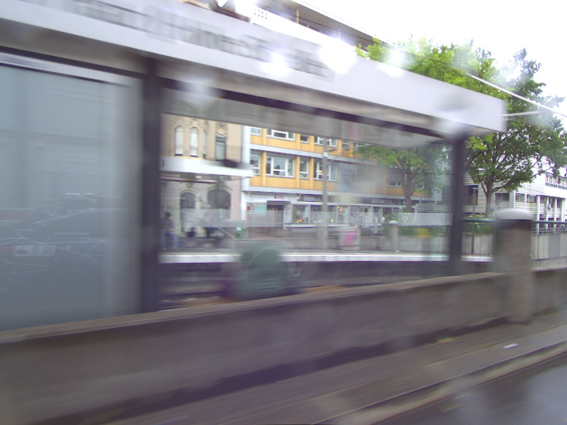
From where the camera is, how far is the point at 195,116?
4486 millimetres

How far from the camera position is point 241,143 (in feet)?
95.6

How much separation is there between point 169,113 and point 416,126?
2.90 metres

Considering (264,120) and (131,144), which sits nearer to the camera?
(131,144)

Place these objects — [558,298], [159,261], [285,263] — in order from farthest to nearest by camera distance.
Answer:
[558,298], [285,263], [159,261]

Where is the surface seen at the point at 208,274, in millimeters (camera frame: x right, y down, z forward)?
(-2550, 2041, 12094)

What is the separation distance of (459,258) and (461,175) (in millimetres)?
1070

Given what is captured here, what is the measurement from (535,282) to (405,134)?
112 inches

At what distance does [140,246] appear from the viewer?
2.77 metres

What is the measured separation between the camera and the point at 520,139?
112 ft

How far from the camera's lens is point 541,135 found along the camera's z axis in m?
34.9

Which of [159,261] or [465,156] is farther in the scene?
[465,156]

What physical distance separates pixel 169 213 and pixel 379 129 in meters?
2.41

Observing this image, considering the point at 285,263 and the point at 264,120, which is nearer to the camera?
the point at 285,263

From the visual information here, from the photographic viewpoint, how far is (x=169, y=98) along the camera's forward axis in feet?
9.57

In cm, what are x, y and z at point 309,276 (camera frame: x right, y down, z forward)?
(104, 245, 1379)

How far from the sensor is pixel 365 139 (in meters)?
5.45

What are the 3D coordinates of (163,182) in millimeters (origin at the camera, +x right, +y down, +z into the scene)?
(-950, -228, 2844)

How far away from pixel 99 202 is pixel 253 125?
2.75 m

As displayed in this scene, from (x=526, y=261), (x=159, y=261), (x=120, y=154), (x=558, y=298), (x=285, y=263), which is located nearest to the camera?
(x=120, y=154)

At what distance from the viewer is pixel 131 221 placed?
2.68m

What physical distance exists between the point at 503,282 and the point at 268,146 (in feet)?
88.0

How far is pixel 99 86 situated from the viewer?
2576 millimetres
